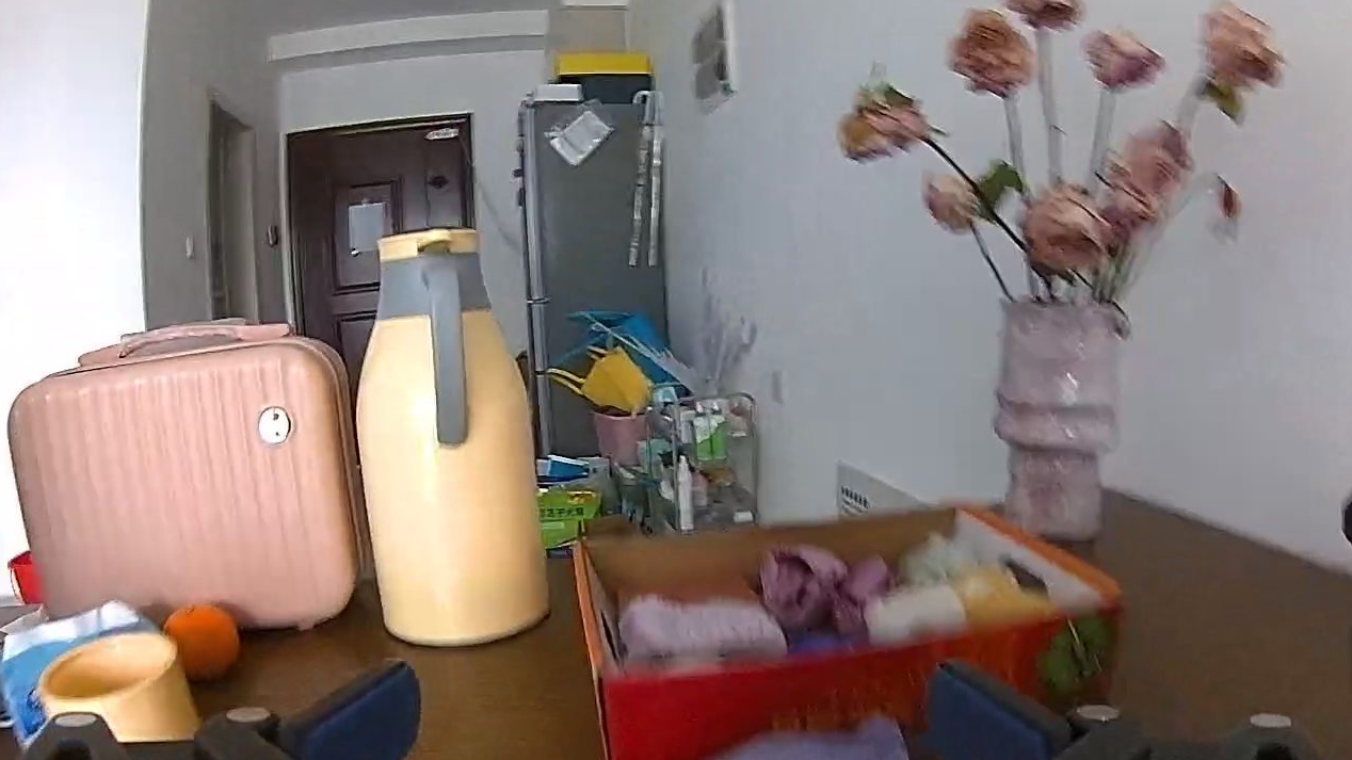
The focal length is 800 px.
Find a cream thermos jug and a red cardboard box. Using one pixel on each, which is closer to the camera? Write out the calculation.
Cream thermos jug: pixel (446, 423), depth ~ 53.6 cm
Red cardboard box: pixel (665, 722), depth ~ 39.7 cm
Compare the depths: 39.7 < 53.6
Closer to the camera: red cardboard box
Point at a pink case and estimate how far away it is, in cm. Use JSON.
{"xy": [186, 466], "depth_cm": 54.0}
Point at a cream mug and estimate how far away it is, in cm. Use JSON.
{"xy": [126, 697], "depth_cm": 34.7}
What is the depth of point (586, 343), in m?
3.104
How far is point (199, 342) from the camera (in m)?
0.578
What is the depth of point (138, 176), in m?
2.167
